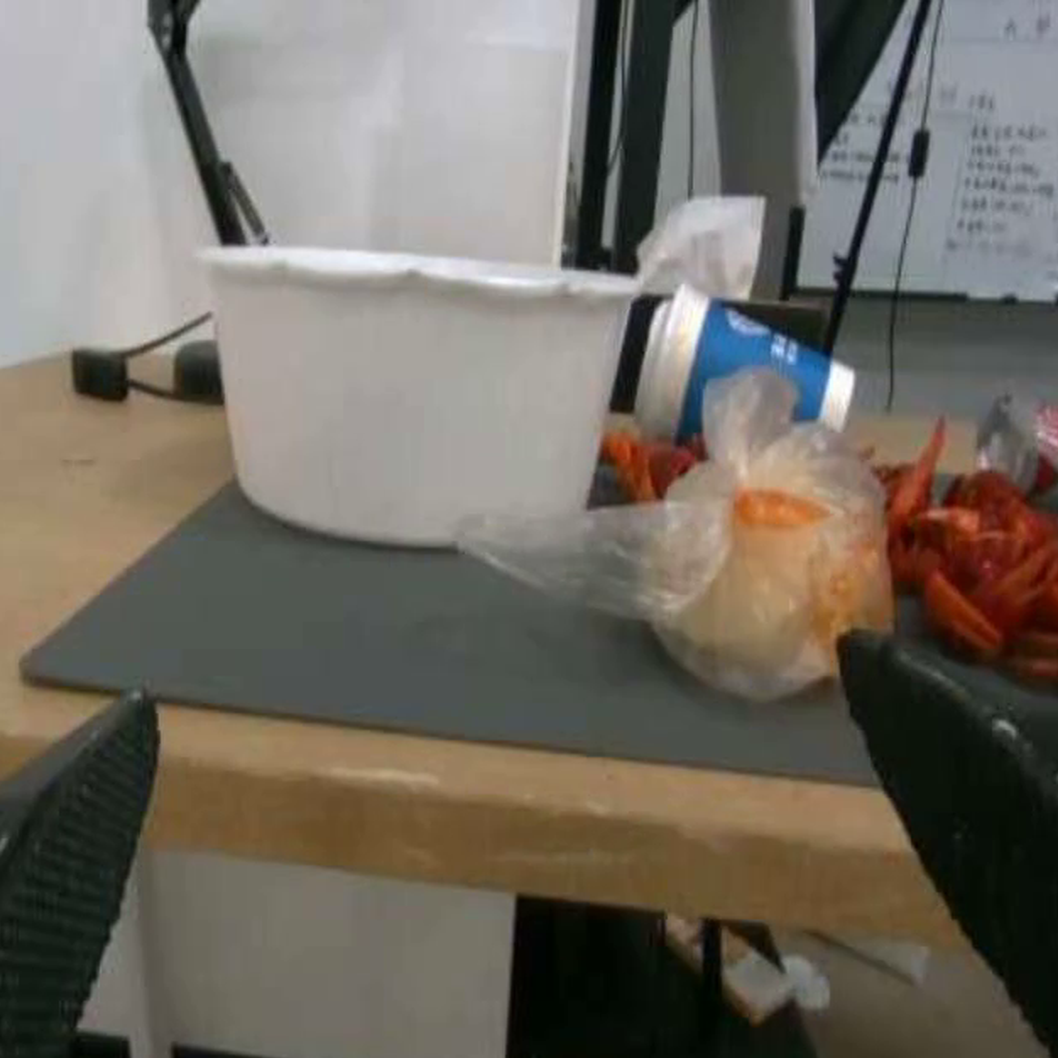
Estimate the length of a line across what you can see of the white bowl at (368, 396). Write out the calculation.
True size ≈ 17.8 cm
Endpoints: (226, 384), (603, 417)
Size in the image = √((603 − 226)² + (417 − 384)²) = 378 px
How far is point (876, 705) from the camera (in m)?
0.11
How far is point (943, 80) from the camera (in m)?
2.22
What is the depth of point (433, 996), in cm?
106.5
